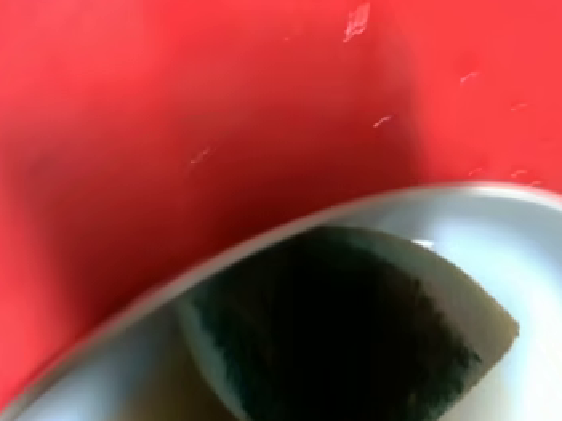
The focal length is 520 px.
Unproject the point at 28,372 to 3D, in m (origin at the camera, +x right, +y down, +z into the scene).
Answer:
(-0.038, 0.024, 0.081)

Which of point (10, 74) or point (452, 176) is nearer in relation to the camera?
point (10, 74)

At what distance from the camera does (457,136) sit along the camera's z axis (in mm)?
102

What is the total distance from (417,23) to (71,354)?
0.263ft

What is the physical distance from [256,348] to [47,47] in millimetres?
49

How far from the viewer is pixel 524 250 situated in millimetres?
101

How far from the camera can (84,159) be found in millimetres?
77

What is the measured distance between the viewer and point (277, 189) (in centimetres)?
8.9

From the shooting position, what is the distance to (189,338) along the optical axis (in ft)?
0.275

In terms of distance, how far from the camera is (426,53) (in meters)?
0.094

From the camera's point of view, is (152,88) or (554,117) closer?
(152,88)

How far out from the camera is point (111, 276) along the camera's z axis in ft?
0.269

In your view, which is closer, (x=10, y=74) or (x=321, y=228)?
(x=10, y=74)

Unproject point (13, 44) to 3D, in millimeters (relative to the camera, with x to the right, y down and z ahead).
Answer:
(-34, -21, 70)

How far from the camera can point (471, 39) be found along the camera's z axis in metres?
0.097

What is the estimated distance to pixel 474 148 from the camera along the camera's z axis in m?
0.104

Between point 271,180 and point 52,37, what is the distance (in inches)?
1.47

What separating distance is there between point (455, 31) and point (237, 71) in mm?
44

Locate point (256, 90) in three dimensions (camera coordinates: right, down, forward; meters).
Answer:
(-0.004, -0.019, 0.084)

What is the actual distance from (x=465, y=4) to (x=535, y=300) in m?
0.062
